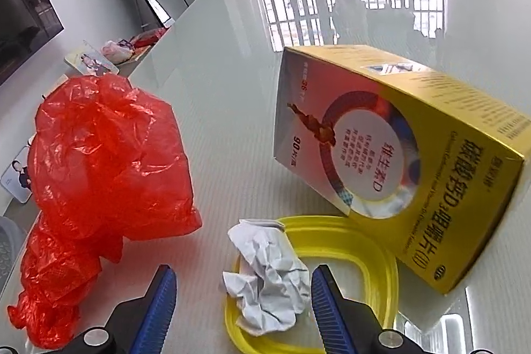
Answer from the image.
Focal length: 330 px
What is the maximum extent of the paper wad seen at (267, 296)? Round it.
5cm
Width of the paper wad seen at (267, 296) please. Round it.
4cm
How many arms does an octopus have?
An octopus has eight arms.
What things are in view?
A red plastic bag, a crumpled white paper, a yellow-rimmed lid, and a yellow and red box with Chinese text are on a shiny table, with two gripper fingers in front.
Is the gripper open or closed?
It is open.
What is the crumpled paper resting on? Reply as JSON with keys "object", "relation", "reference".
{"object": "crumpled white paper", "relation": "on", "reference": "yellow-rimmed lid"}
